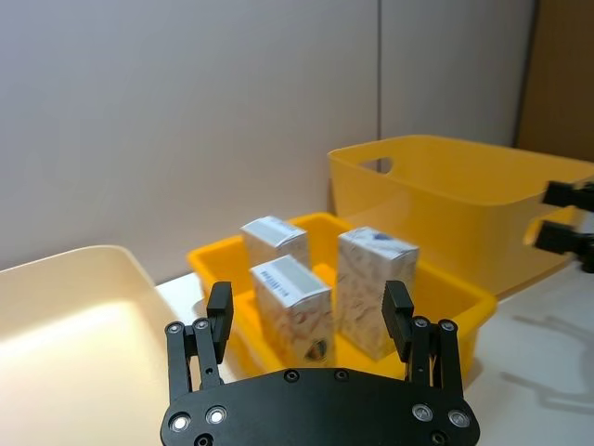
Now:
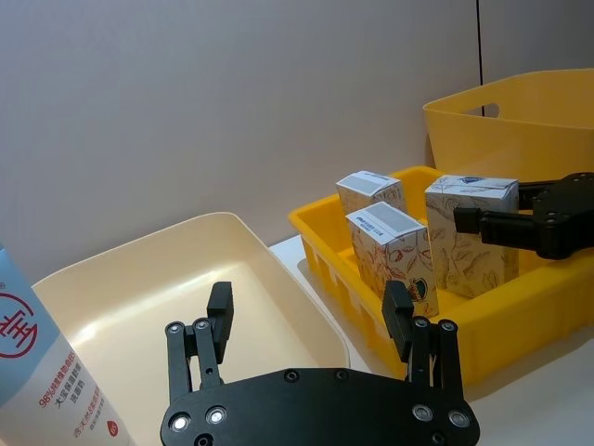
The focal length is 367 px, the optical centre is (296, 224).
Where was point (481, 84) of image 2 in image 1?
[378, 136]
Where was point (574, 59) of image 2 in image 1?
[450, 128]
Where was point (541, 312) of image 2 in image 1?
hidden
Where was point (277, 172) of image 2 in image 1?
[177, 204]
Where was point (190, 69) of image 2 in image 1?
[87, 84]
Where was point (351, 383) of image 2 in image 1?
on the gripper
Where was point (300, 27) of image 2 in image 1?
[215, 60]
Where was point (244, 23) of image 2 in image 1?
[155, 46]
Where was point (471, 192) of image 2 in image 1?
[372, 254]
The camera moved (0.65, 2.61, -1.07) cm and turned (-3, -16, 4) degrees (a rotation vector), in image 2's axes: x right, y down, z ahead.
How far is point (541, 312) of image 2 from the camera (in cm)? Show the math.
Match in image 1: hidden, so can't triangulate
Depth by eye ≈ 23.6 cm
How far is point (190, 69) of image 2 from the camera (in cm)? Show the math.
Match in image 1: (87, 84)
Lens distortion: small
Corrected for the turn = (87, 84) rotated by (3, 16, -4) degrees = (196, 89)
Parallax in y = 89 - 69 = 20 px
Pixels from centre = 89 - 224 = -135 px
Depth = (focal length × move down - pixels from centre × move ahead) / parallax = (367 × 2.61 - (-135) × (-1.07)) / 20 = (957.87 - 144.45) / 20 = 813.42 / 20 = 40.7 cm
